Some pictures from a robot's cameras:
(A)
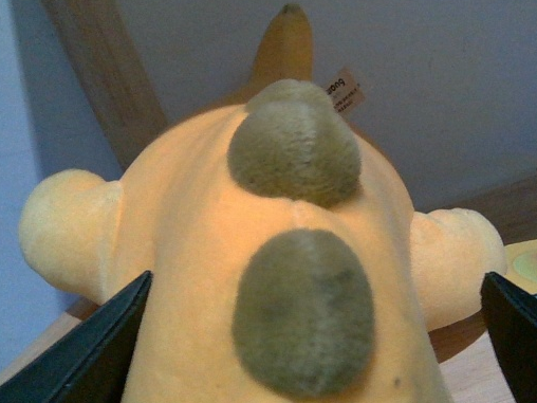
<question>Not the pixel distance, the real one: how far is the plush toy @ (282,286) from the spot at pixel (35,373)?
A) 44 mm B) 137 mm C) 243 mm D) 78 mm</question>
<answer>A</answer>
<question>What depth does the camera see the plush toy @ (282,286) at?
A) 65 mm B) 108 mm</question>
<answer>A</answer>
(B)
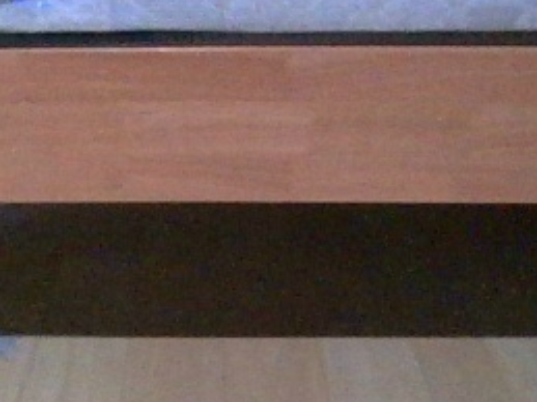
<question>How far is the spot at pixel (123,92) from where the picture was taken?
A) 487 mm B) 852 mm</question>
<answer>B</answer>
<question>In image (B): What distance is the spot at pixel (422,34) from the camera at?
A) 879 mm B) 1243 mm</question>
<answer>A</answer>
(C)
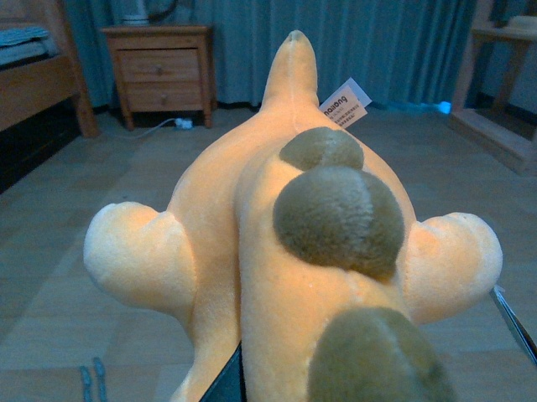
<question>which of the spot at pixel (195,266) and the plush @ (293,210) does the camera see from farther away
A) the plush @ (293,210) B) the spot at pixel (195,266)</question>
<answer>B</answer>
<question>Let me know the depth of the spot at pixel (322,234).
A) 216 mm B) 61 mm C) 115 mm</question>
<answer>B</answer>
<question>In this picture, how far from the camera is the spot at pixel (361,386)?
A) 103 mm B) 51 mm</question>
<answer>B</answer>
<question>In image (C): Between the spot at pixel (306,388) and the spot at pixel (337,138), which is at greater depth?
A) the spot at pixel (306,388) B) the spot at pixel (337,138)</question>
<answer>B</answer>
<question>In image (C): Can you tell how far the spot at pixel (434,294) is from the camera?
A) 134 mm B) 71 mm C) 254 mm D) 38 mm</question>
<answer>A</answer>
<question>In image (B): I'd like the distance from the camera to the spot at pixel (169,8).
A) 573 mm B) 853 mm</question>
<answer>B</answer>
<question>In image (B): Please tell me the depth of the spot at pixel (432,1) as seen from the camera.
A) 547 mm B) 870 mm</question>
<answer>B</answer>
